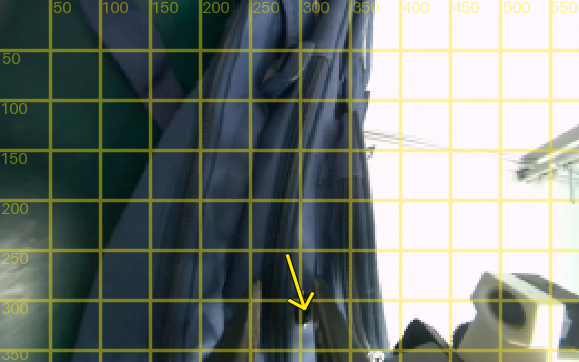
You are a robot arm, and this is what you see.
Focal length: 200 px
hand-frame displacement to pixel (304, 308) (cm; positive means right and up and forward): (0.7, -0.2, -0.6)
